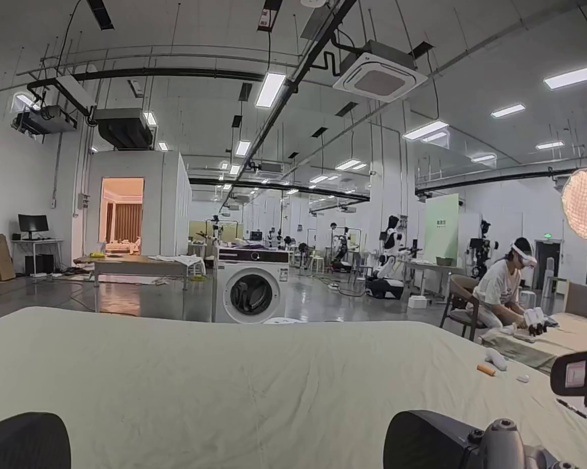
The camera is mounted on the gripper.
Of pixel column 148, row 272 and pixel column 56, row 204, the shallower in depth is pixel column 148, row 272.
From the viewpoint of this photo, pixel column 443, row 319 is 2.45 m away.
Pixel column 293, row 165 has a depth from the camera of 9.51 m.
